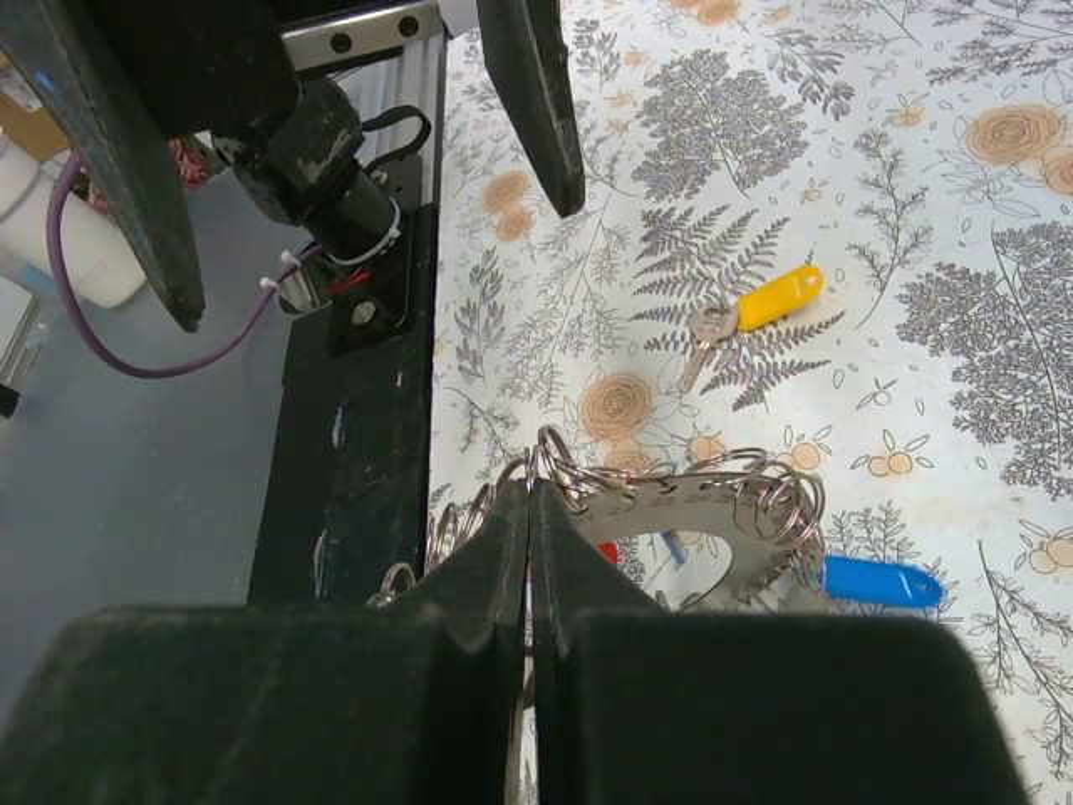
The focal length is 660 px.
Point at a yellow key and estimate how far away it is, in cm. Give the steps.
Pixel: (795, 289)
Endpoints: (737, 318), (821, 276)
Size in the image = sqrt((821 - 737)**2 + (318 - 276)**2) = 94 px
Physical size ~ 4.3 cm
Distance from the camera = focal length * physical size / size in the image = 660 * 4.3 / 94 = 30.2 cm
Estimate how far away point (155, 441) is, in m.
0.52
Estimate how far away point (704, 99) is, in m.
0.43
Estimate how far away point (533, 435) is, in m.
0.36
